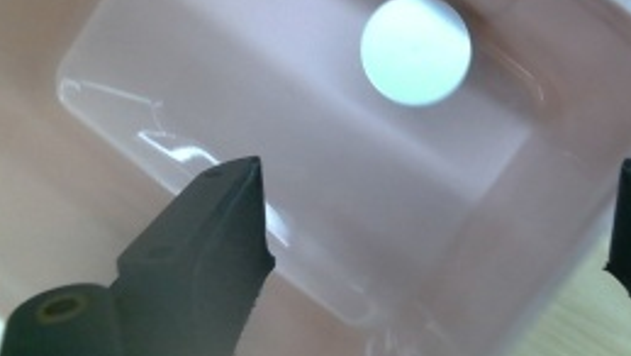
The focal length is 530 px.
distance from camera to the spot at <296, 347>? (in inches) 9.4 in.
What depth would a depth sensor at the camera report for the spot at <456, 23>? (in inches) 7.1 in.
Say how far the spot at <296, 347> is from the spot at <276, 257>. (in inches) 1.8 in.
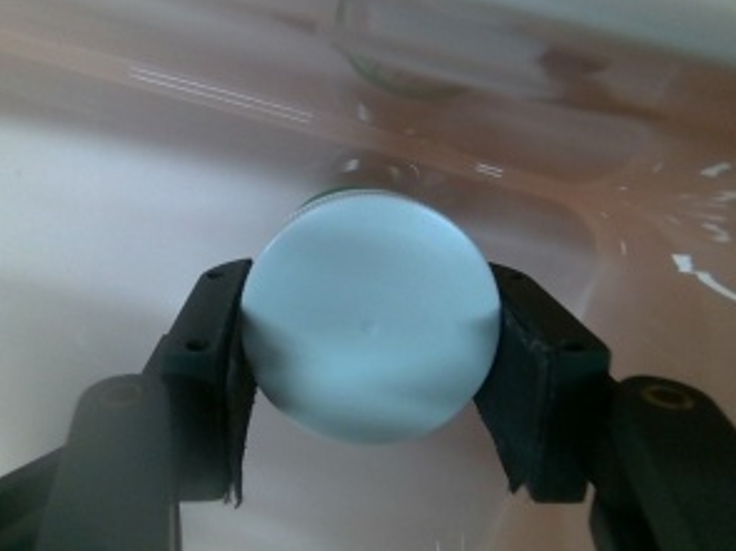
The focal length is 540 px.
distance from camera to the spot at <228, 270>? (in inches) 4.0 in.
What depth would a depth sensor at the camera report for the spot at <477, 98>? (in inches) 5.9 in.
Say how far the spot at <116, 270> is from the spot at <228, 270>. (in inches) 2.9 in.
